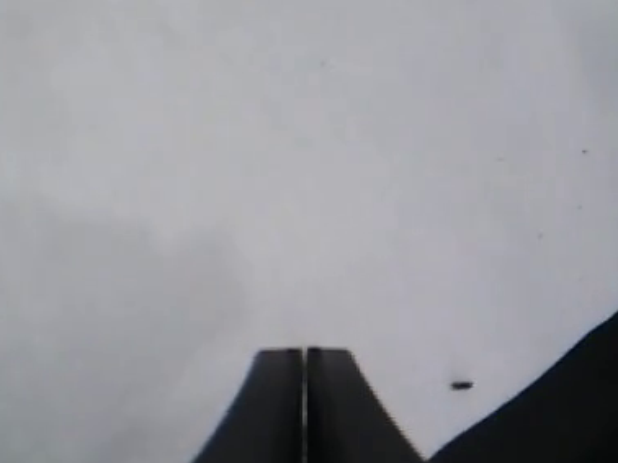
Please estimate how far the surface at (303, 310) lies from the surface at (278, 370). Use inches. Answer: The distance is about 3.8 in.
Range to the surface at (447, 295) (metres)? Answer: Close to 0.241 m.
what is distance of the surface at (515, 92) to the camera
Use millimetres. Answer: It's roughly 280 mm from the lens.
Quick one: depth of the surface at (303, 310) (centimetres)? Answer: It's 20.5 cm away.
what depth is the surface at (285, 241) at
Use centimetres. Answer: 20.5 cm, roughly.
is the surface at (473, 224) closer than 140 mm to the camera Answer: No.
